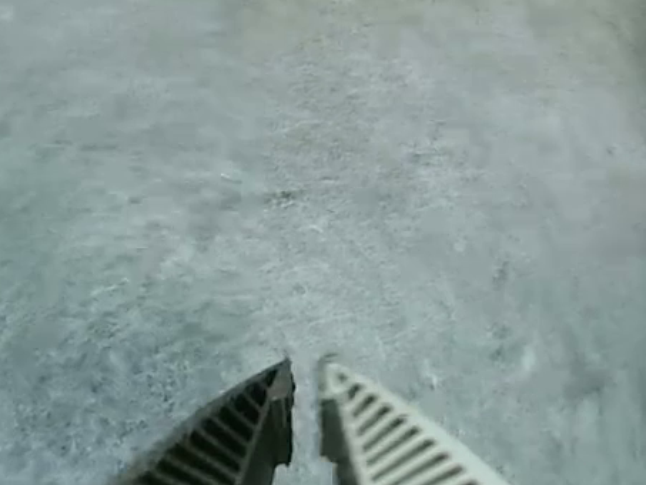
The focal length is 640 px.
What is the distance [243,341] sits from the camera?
19.4 cm

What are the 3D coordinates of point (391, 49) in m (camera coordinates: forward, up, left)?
(0.241, 0.071, -0.025)

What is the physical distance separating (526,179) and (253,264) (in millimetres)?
94

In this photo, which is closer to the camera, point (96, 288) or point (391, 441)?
point (391, 441)

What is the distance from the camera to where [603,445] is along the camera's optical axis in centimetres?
17.5

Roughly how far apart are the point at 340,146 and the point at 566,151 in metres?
0.08

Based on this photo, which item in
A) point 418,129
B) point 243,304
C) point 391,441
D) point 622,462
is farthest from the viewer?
point 418,129

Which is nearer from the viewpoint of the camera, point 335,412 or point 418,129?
point 335,412

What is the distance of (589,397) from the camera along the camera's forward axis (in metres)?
0.18

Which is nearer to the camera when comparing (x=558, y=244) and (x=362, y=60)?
(x=558, y=244)

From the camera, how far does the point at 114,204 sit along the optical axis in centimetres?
21.8

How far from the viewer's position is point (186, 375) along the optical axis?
0.626ft

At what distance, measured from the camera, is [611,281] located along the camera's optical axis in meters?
0.20

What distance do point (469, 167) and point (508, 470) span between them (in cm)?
9.8

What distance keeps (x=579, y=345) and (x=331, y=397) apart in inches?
4.05

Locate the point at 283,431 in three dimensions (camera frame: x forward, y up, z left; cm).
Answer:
(11.9, -3.5, 0.7)

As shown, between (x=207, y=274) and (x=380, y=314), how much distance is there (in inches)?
2.22

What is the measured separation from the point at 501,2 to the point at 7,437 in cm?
22.5

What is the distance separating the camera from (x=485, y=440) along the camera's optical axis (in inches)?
6.98

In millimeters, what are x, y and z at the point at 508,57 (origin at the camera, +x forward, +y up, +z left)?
(236, 66, -67)

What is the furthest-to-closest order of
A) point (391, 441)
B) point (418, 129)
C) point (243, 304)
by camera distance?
1. point (418, 129)
2. point (243, 304)
3. point (391, 441)

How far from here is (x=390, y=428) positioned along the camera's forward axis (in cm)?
10.6

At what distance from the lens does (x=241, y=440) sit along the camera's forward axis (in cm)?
10.5
